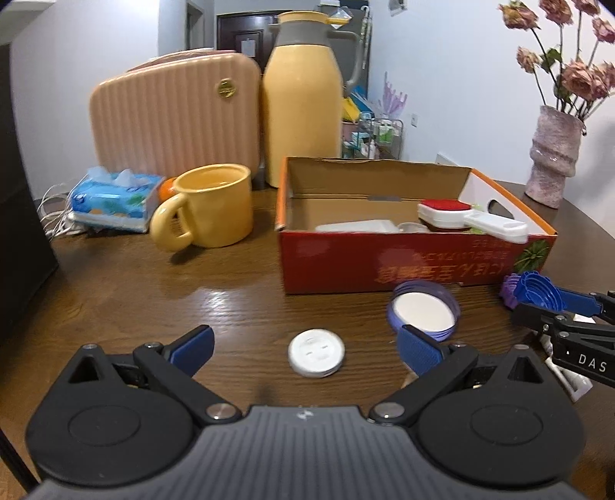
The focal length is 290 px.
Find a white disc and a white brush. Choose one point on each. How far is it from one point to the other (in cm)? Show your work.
White disc: at (316, 352), depth: about 20.7 cm
White brush: at (461, 219), depth: about 28.8 cm
Offset across the image: about 20.1 cm
Depth offset = 28.8 - 20.7 = 8.1 cm
Distance = sqrt(offset across the image^2 + depth offset^2) = sqrt(20.1^2 + 8.1^2) = 21.7 cm
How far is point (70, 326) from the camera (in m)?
0.22
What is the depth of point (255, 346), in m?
0.22
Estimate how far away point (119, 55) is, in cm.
171.1
